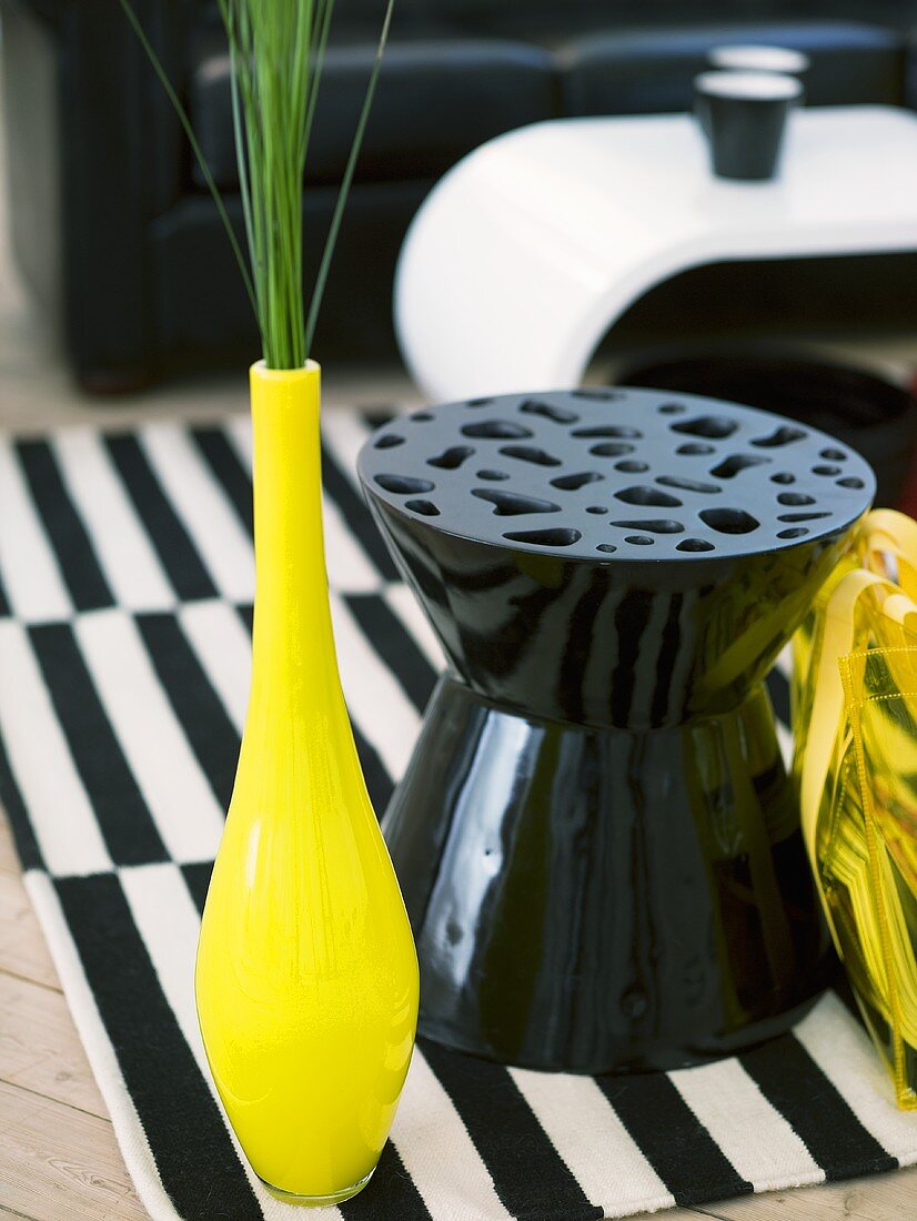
Can you tell me whether the perforated stool top or the glossy yellow glass vase @ [300, 864] is the bigger object? Format: JSON
Answer: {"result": "glossy yellow glass vase"}
What length does the hourglass-shaped black stool @ [610, 722] have, in m? Format: JSON
Answer: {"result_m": 0.52}
Ignore everything else; how wide is the black cup @ [745, 120], in m? Format: JSON
Answer: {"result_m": 0.10}
Estimate the stool base's real width, not how big it looks in the image. Give it in m. Format: JSON
Answer: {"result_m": 0.36}
Work out whether the glossy yellow glass vase @ [300, 864] or the black cup @ [745, 120] is the more distant one. Format: JSON
Answer: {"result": "black cup"}
